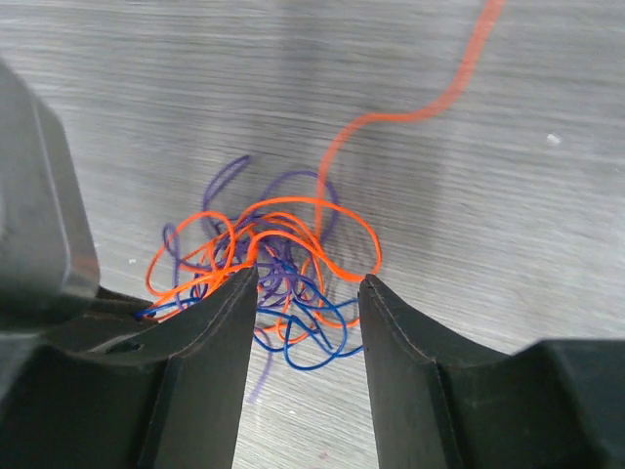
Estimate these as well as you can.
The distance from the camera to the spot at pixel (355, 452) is 8.9 inches.
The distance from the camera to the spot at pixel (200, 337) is 3.2 inches.
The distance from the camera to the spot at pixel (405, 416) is 3.0 inches.
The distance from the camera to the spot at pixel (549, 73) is 5.8 inches.
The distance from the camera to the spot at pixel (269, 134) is 7.8 inches.
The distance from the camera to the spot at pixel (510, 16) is 5.8 inches.
